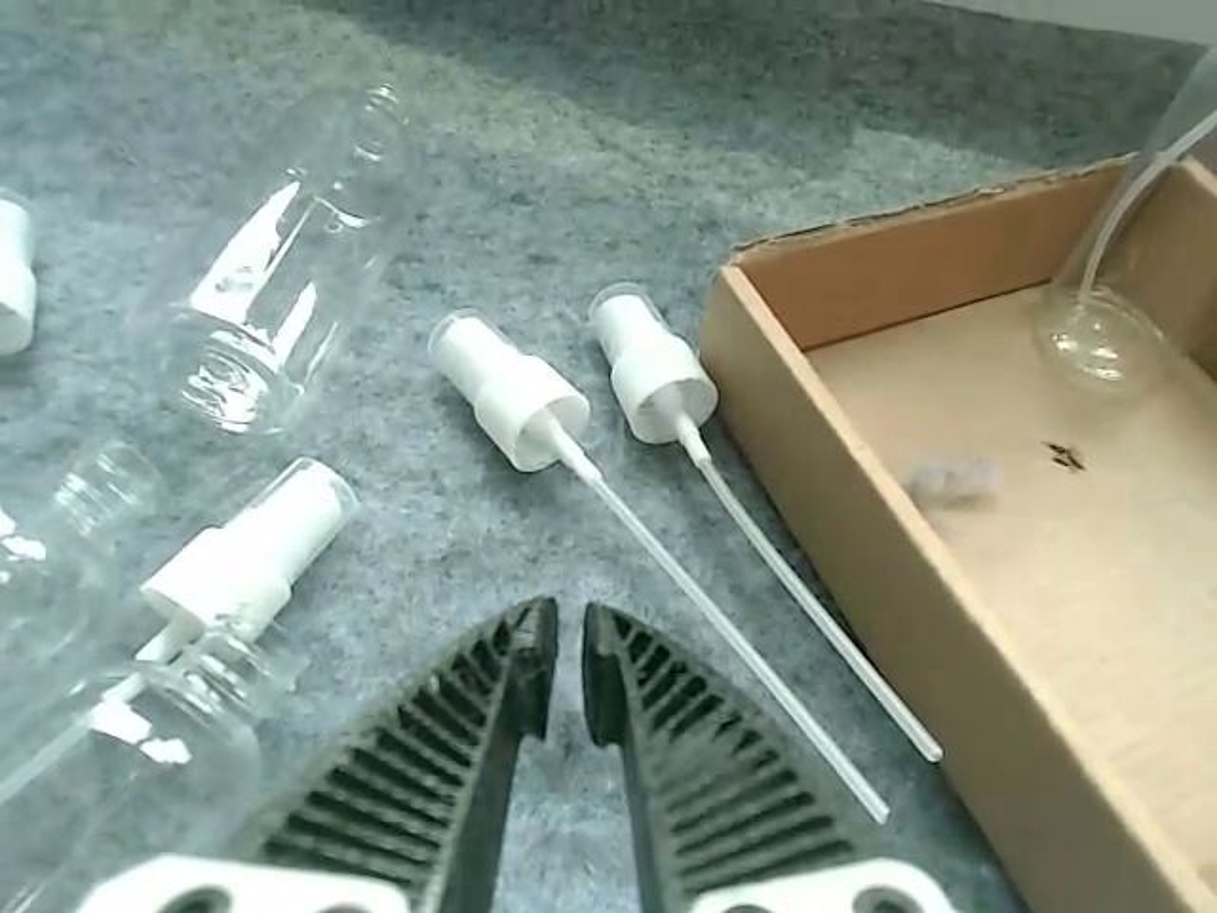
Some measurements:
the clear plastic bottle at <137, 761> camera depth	0.16 m
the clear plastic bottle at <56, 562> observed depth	0.17 m
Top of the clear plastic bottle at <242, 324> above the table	0.03 m
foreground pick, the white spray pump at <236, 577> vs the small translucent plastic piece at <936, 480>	The white spray pump
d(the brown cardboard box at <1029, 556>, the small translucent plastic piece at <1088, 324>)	0.09 m
